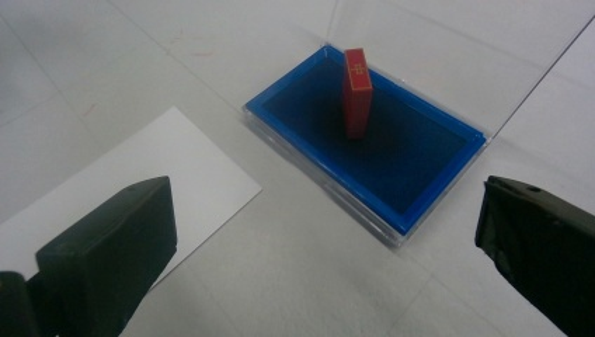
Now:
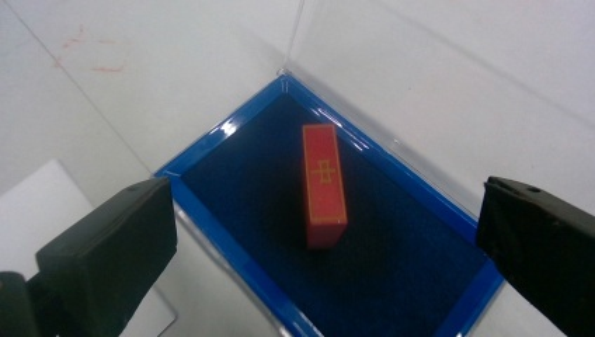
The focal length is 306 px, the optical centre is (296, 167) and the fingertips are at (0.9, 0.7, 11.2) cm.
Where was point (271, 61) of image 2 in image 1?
[314, 43]
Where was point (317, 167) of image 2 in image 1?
[354, 67]
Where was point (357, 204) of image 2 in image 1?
[378, 115]
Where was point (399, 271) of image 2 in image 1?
[408, 150]
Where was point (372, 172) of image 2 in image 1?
[387, 98]
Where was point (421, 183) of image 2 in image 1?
[422, 101]
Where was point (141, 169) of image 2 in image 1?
[230, 109]
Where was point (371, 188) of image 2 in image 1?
[387, 106]
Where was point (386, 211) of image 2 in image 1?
[398, 118]
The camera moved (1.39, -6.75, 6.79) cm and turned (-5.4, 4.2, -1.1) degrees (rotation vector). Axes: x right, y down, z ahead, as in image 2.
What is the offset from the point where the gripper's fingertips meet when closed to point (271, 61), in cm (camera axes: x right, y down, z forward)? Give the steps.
Match in image 1: (314, 43)
Lens distortion: small
Corrected for the turn = (314, 43) rotated by (5.4, -4.2, 1.1) degrees = (295, 8)
Parallax in y = 8 − 61 = -53 px
Pixels from centre = 8 − 167 = -159 px
Depth = (focal length × move down − pixels from centre × move ahead) / parallax = (306 × (-6.75) − (-159) × 6.79) / (-53) = (-2065.5 − (-1079.61)) / (-53) = -985.89 / (-53) = 18.6 cm
Right of the camera = (x − centre x) × depth / focal length = (271 − 296) × 18.6 / 306 = -1.5 cm
Down from the camera = (y − centre y) × depth / focal length = (61 − 167) × 18.6 / 306 = -6.4 cm
Offset = (right, down, depth) − fingertips = (-1.5, -6.4, 18.6) − (0.9, 0.7, 11.2) = (-2.4, -7.1, 7.4) cm
Between the fingers? no
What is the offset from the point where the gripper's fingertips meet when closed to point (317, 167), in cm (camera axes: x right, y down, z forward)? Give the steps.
Match in image 1: (354, 67)
Lens distortion: small
Corrected for the turn = (354, 67) rotated by (5.4, -4.2, 1.1) degrees = (335, 36)
Parallax in y = 36 − 167 = -131 px
Pixels from centre = 36 − 167 = -131 px
Depth = (focal length × move down − pixels from centre × move ahead) / parallax = (306 × (-6.75) − (-131) × 6.79) / (-131) = (-2065.5 − (-889.49)) / (-131) = -1176.01 / (-131) = 9.0 cm
Right of the camera = (x − centre x) × depth / focal length = (317 − 296) × 9.0 / 306 = 0.6 cm
Down from the camera = (y − centre y) × depth / focal length = (167 − 167) × 9.0 / 306 = 0.0 cm
Offset = (right, down, depth) − fingertips = (0.6, 0.0, 9.0) − (0.9, 0.7, 11.2) = (-0.3, -0.7, -2.2) cm
Between the fingers? maybe
